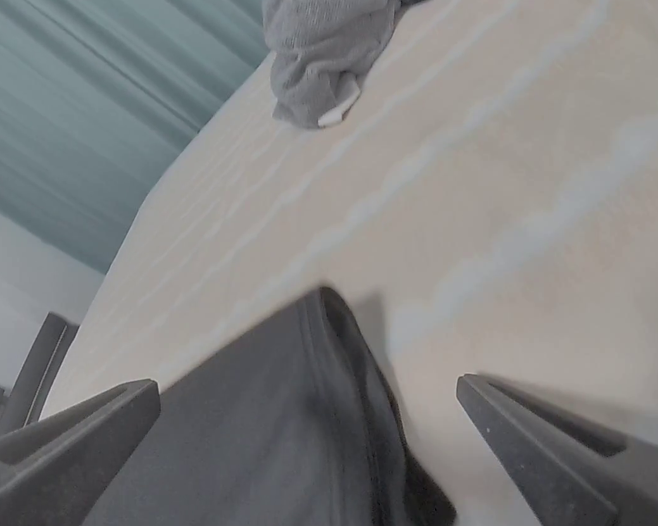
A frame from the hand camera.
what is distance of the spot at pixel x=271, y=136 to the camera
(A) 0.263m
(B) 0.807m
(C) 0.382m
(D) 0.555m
C
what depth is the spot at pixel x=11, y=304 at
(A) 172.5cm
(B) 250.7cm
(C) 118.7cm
A
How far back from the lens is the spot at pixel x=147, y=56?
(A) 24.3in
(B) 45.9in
B
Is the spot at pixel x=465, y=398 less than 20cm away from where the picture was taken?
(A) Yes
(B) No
A
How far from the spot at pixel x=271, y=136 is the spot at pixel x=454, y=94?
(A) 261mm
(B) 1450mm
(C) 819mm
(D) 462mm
A
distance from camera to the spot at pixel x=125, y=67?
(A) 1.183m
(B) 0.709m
A
